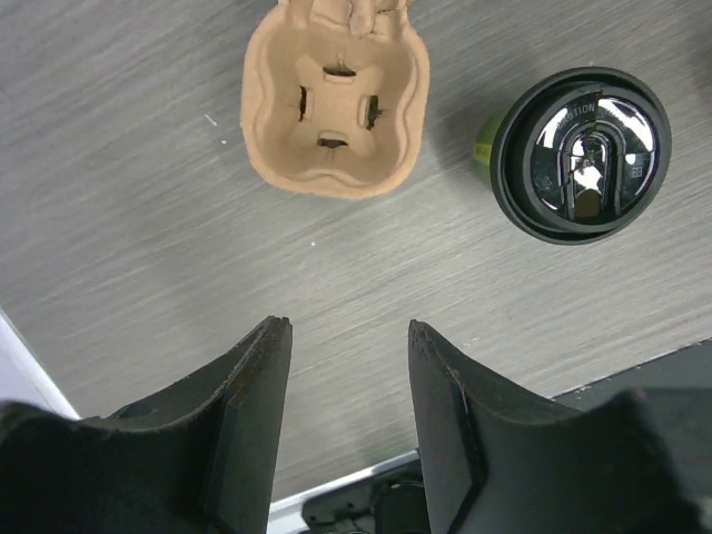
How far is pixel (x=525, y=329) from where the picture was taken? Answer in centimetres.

Close to 37.1 cm.

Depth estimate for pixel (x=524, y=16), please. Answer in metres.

Close to 0.299 m.

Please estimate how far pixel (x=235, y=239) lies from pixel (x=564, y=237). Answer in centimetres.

Estimated: 23.9 cm.

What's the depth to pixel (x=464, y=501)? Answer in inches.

3.0 in, roughly.

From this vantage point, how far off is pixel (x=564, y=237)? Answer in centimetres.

It's 23.3 cm away.

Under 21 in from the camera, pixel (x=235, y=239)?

yep

